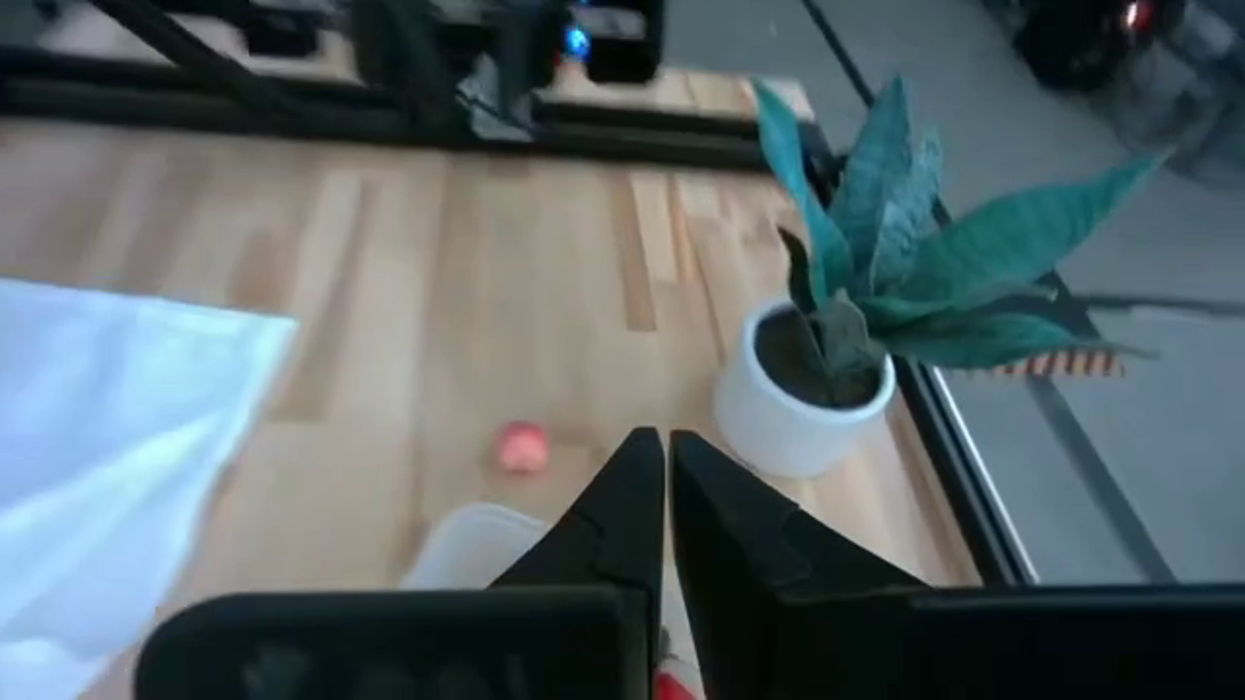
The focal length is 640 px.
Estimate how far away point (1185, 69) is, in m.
2.932
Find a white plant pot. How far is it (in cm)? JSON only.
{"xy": [788, 436], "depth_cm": 38.8}
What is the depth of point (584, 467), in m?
0.402
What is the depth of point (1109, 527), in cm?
160.6
